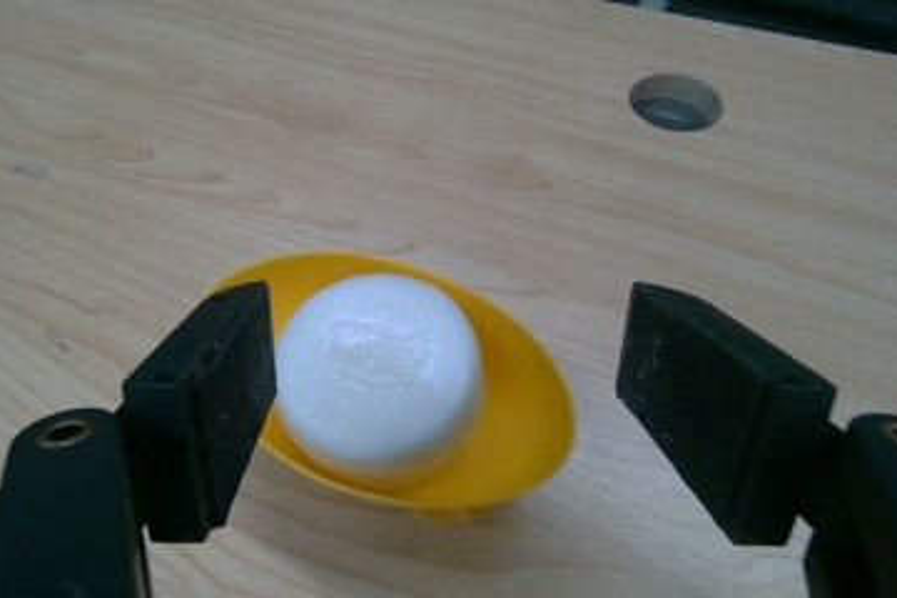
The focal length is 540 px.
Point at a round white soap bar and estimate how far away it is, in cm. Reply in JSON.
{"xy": [379, 372], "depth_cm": 15.8}
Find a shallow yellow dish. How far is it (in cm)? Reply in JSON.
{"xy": [519, 447], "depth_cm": 16.4}
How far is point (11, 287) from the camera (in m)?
0.265
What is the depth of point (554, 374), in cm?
16.4
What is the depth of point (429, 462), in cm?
15.4
